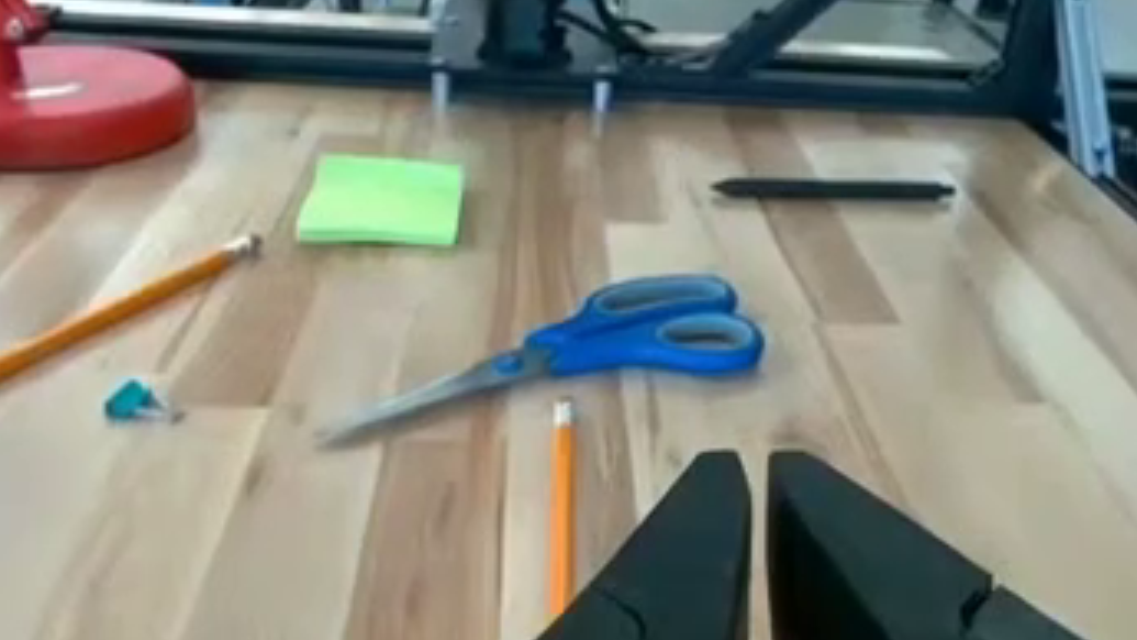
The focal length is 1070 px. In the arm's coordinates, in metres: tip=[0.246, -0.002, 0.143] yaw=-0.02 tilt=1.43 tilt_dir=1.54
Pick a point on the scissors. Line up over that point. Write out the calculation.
Scissors: pixel (608, 344)
Going straight down, the gripper lands: below the picture
Gap right in the picture ~ -0.026 m
Gap up in the picture ~ 0.294 m
Picture right, in the arm's axes = (cos(yaw), sin(yaw)) = (cos(-0.02), sin(-0.02)) = (1.000, -0.020)
Picture up, in the arm's axes = (-sin(yaw), cos(yaw)) = (0.020, 1.000)
Move = gap right * picture right + gap up * picture up = -0.026 * (1.000, -0.020) + 0.294 * (0.020, 1.000) = (-0.020, 0.295) m
New position = tip + move = (0.246, -0.002) + (-0.020, 0.295) = (0.226, 0.293) m
Length of the move = sqrt((-0.020)**2 + 0.295**2) = 0.296 m
Lined up before moving (within 0.02 m)? 0.296 >= 0.02, so no
